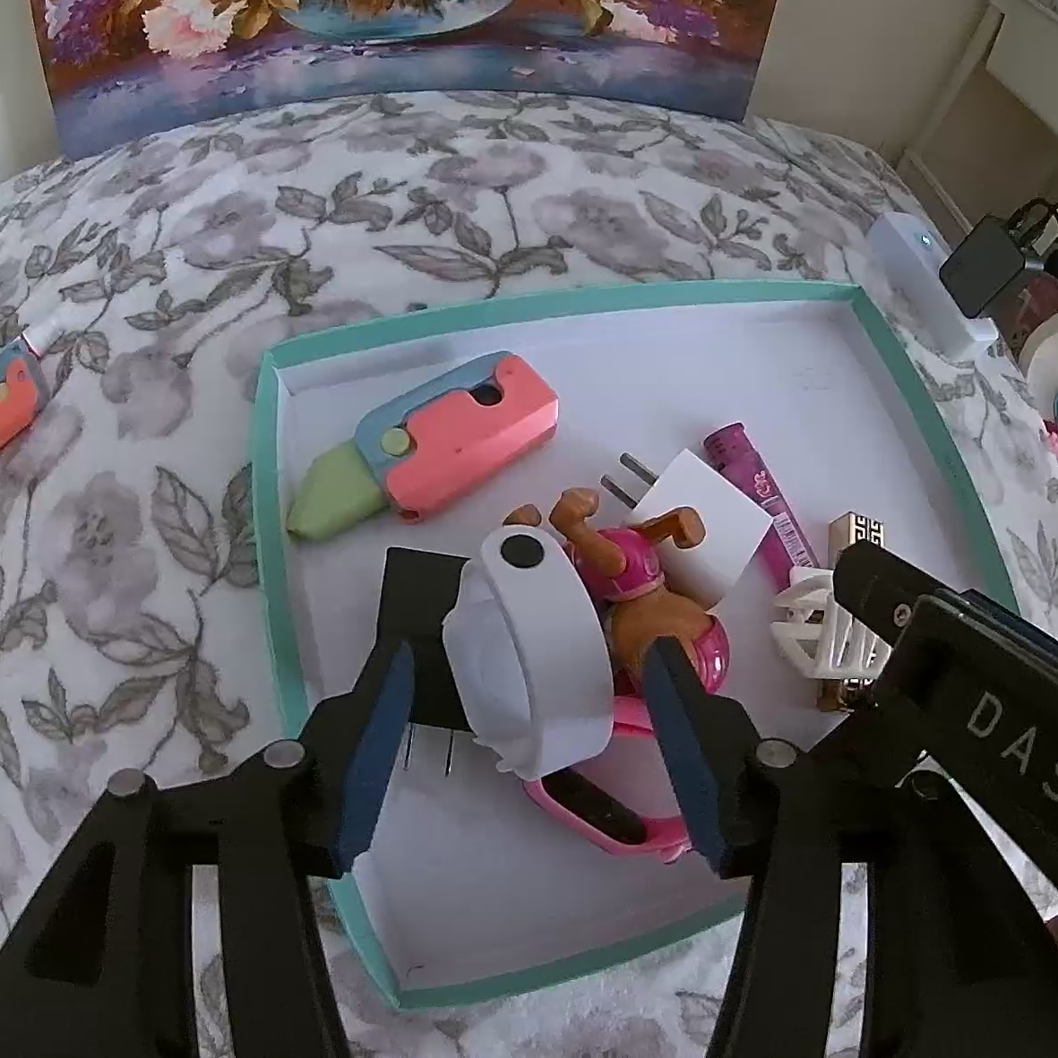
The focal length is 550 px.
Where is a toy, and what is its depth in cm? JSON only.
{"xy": [444, 437], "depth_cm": 18.4}
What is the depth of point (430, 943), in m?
0.138
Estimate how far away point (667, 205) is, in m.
0.281
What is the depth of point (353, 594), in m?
0.181
